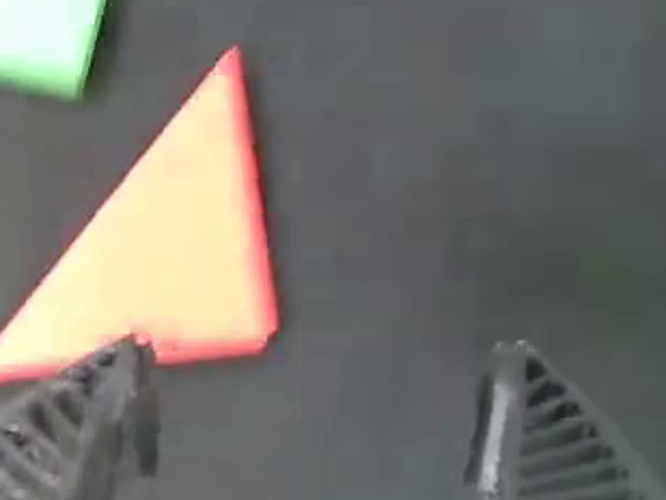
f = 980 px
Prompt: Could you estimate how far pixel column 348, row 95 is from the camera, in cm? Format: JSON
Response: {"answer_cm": 23.5}

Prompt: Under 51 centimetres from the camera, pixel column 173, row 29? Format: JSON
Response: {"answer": true}

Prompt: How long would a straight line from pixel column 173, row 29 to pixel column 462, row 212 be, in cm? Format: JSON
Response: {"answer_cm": 8.2}

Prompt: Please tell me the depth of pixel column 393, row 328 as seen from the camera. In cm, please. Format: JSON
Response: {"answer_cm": 23.2}

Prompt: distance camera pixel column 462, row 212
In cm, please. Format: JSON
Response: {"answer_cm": 23.6}

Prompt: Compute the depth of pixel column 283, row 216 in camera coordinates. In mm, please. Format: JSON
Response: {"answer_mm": 230}

